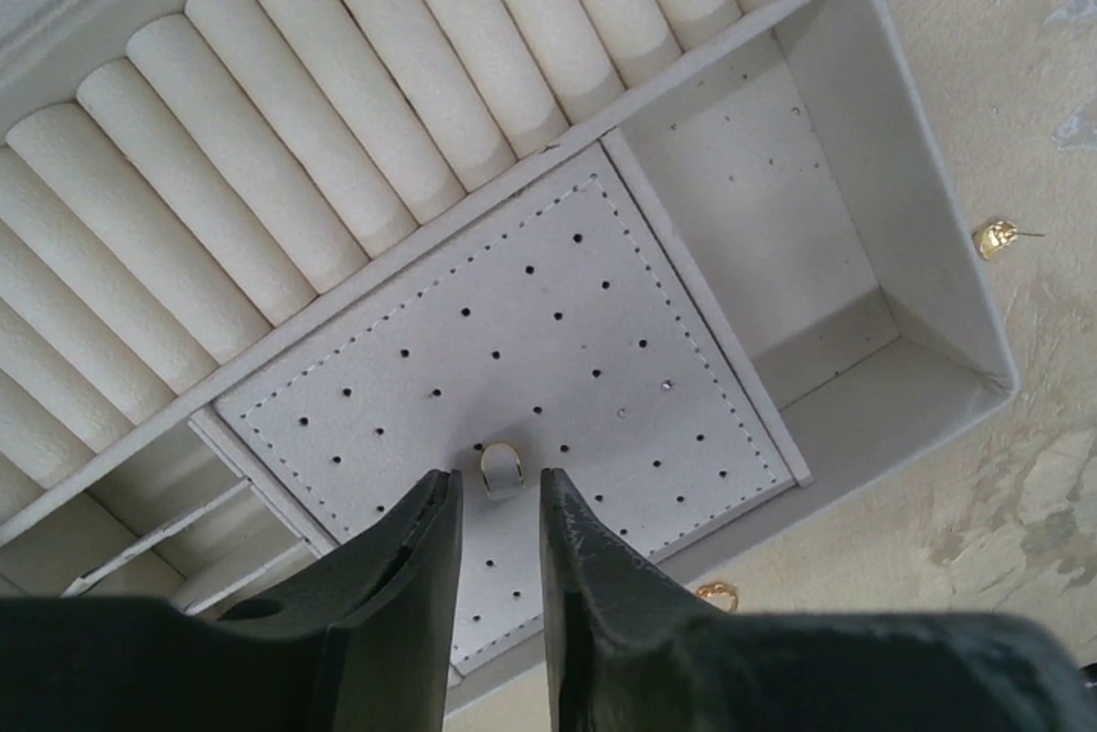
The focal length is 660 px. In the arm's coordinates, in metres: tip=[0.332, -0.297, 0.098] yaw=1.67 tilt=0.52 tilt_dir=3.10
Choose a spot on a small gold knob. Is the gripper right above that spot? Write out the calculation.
Small gold knob: pixel (997, 235)
Spot straight below the gripper: (498, 471)
Error right in the picture ≈ 0.175 m
Error up in the picture ≈ 0.047 m
Picture right, in the arm's axes = (cos(yaw), sin(yaw)) = (cos(1.67), sin(1.67)) = (-0.099, 0.995)
Picture up, in the arm's axes = (-sin(yaw), cos(yaw)) = (-0.995, -0.099)
Move = error right × picture right + error up × picture up = 0.175 × (-0.099, 0.995) + 0.047 × (-0.995, -0.099) = (-0.064, 0.169) m
New position = tip + move = (0.332, -0.297) + (-0.064, 0.169) = (0.268, -0.128) m
Distance to move = √((-0.064)² + 0.169²) = 0.181 m
Lined up (within 0.02 m)? 0.181 ≥ 0.02, so no
